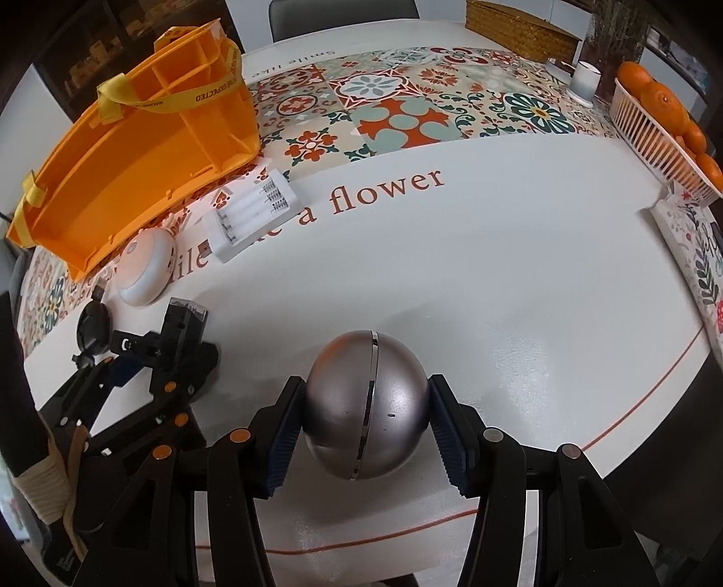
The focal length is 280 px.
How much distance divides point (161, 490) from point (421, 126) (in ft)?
0.993

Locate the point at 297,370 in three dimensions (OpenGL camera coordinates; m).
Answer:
(-0.041, -0.035, -0.160)

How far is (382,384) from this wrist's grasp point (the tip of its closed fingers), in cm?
3.2

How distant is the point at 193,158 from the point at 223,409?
8.43 inches

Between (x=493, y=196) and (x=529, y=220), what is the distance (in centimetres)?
3.3

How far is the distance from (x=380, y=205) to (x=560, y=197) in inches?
6.29

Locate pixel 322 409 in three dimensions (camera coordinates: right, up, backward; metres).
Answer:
(-0.016, -0.037, -0.099)

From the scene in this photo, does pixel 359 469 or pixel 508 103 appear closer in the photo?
pixel 359 469

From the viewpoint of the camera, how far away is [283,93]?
0.897 feet

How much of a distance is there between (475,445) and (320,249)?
0.153m

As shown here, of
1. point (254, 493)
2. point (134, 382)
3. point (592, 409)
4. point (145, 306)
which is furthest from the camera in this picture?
point (145, 306)

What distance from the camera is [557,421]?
13.4 cm

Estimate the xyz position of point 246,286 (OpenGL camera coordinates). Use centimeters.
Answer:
(-8.4, 1.7, -18.1)

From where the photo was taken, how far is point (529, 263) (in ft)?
0.550

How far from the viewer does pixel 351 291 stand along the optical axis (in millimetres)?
173

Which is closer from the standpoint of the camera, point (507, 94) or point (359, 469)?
point (359, 469)

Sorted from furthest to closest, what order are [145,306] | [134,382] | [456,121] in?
[456,121]
[145,306]
[134,382]

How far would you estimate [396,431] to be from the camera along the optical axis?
0.315 ft

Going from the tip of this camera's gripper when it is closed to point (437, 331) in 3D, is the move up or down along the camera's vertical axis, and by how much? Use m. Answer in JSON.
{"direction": "up", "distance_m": 0.025}

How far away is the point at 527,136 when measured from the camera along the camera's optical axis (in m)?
0.210

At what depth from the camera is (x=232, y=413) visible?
155mm

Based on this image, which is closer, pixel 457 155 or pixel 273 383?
pixel 273 383

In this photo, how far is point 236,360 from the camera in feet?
0.542

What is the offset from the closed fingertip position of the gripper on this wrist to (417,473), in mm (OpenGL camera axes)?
(28, -54, -6)

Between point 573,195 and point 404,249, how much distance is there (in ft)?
0.571

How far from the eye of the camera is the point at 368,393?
0.098m

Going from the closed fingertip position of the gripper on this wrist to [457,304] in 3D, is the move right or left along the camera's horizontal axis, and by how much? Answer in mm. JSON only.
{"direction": "right", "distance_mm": 55}
